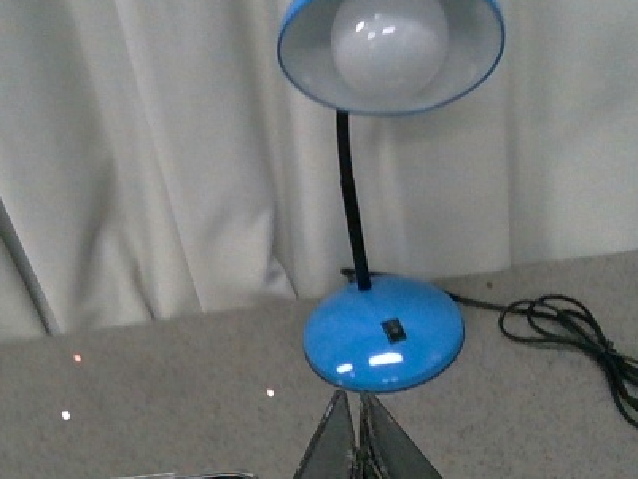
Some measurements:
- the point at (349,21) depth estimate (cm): 32.3
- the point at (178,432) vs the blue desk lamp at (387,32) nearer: blue desk lamp at (387,32)
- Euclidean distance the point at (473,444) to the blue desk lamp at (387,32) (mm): 292
